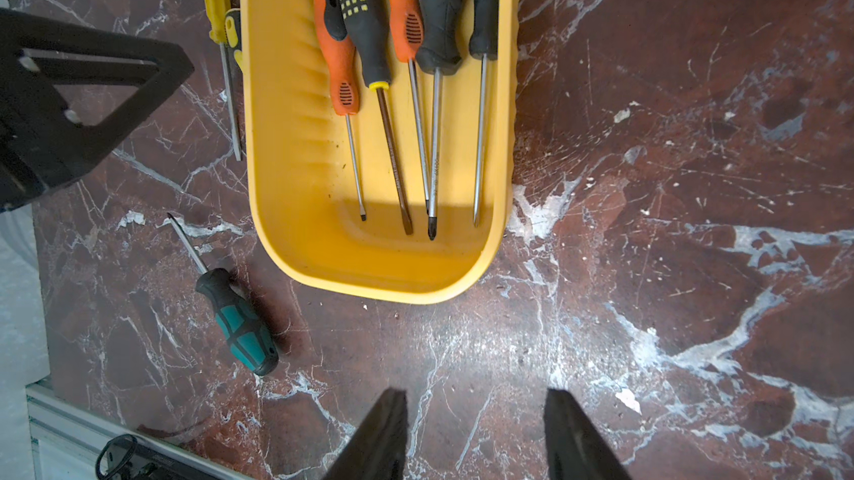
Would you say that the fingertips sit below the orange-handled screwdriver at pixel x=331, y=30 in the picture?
Yes.
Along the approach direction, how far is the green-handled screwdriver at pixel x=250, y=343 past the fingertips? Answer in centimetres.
14.4 cm.
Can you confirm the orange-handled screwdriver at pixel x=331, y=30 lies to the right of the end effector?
No.
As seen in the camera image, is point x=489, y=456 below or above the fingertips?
Below.
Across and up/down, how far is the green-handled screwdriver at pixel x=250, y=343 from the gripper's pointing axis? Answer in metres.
Left 0.188 m, down 0.134 m.
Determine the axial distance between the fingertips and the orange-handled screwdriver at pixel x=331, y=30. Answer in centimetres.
19.2 cm.
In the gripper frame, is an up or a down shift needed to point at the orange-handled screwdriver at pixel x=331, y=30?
Up.
